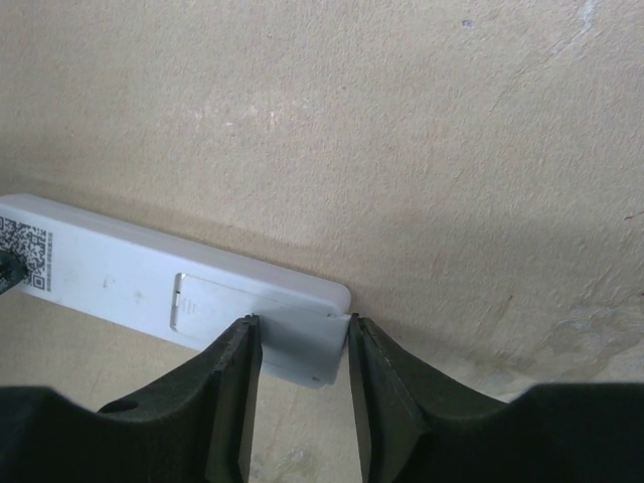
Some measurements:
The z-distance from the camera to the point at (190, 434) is 5.9 cm.
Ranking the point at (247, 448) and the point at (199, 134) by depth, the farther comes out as the point at (199, 134).
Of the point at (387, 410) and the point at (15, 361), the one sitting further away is the point at (15, 361).
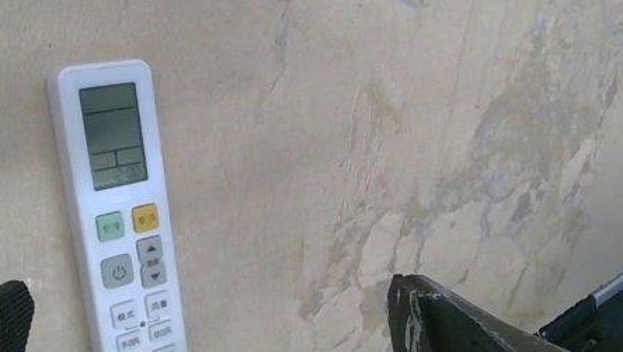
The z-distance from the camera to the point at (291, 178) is 29.0 cm.
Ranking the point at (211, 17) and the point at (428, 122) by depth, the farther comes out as the point at (428, 122).
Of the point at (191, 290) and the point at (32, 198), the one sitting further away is the point at (191, 290).
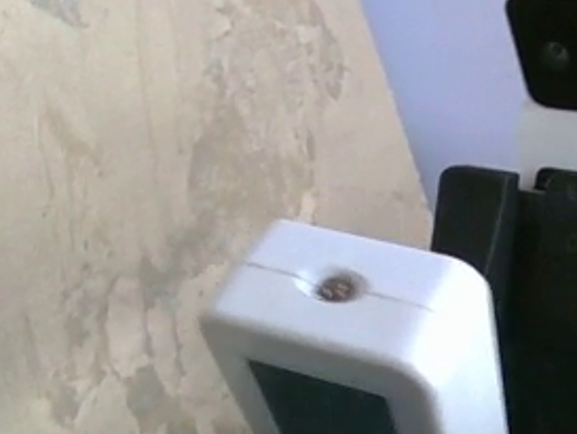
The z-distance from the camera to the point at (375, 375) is 11.1 cm.
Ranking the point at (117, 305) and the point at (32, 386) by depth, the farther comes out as the point at (117, 305).
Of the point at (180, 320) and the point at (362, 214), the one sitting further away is the point at (362, 214).
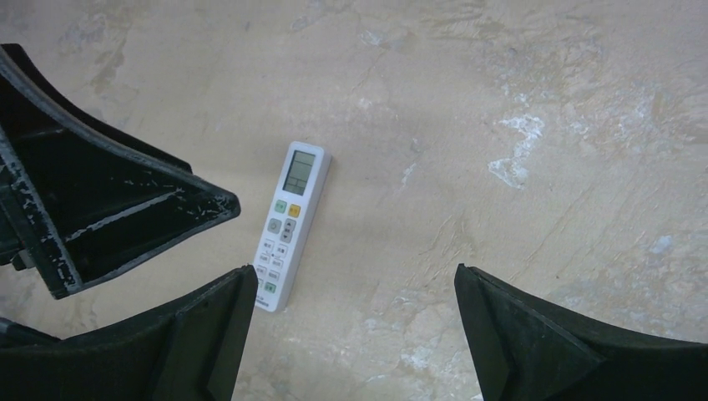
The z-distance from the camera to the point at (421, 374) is 28.9 cm.
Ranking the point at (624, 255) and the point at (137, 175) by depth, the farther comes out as the point at (624, 255).
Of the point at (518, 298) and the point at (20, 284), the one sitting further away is the point at (20, 284).
